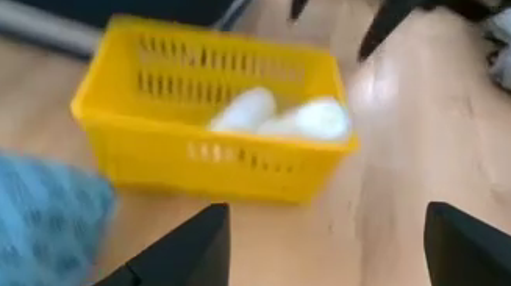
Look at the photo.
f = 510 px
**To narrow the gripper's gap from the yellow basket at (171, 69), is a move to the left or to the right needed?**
left

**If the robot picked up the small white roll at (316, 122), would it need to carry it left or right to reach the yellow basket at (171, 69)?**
left

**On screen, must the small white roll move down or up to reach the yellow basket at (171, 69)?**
up

